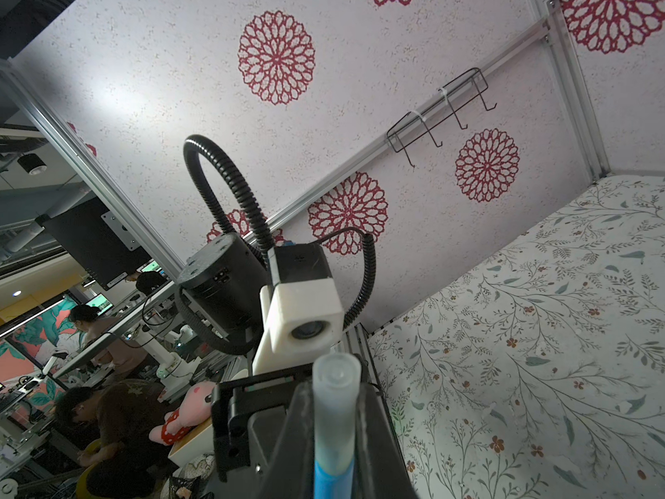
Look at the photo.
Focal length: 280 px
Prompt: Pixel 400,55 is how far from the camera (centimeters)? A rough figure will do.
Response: around 62 cm

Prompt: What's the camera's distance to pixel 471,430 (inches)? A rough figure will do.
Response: around 16 in

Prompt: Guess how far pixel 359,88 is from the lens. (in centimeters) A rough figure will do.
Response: around 63 cm

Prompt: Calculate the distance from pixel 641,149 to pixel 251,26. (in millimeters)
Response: around 895 mm

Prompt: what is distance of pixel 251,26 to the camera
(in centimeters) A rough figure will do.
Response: around 59 cm

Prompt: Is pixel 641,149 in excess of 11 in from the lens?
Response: yes

